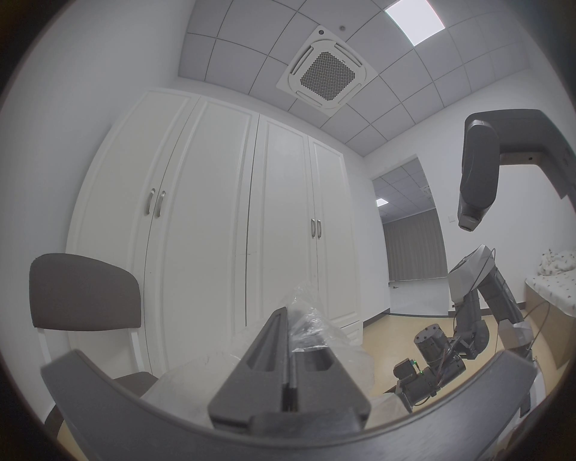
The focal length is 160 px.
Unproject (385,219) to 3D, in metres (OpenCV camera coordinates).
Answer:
(4.351, -0.527, 6.212)

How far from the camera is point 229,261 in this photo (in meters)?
0.606

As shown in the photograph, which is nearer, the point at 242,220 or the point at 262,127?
the point at 242,220

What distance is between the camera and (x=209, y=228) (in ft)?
1.941

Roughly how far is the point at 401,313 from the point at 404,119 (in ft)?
10.122

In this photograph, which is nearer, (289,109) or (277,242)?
(277,242)

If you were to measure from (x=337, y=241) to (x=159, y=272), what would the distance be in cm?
94.1

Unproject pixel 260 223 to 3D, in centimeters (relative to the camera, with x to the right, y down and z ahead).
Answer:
(-12.5, -3.7, 71.5)

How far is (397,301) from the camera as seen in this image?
2.780 metres

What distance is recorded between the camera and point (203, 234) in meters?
0.574

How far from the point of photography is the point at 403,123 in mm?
1833

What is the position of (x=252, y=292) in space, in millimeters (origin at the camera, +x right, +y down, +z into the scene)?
(-148, 260, 623)

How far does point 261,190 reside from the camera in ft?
2.486

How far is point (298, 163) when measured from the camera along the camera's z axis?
0.941m

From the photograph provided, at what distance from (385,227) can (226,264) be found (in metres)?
7.539

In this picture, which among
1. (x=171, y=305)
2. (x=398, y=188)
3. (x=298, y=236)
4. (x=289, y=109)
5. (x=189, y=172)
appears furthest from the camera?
(x=398, y=188)

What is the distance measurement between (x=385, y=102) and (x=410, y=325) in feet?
9.853

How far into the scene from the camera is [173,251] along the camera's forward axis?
1.645 feet

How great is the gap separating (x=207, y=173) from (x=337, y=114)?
2.223 meters

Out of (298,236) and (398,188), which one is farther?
(398,188)

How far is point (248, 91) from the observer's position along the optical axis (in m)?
1.531

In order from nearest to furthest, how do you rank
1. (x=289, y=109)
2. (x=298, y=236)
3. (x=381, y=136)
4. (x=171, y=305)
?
(x=171, y=305) → (x=298, y=236) → (x=289, y=109) → (x=381, y=136)

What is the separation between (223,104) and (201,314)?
1.117 meters
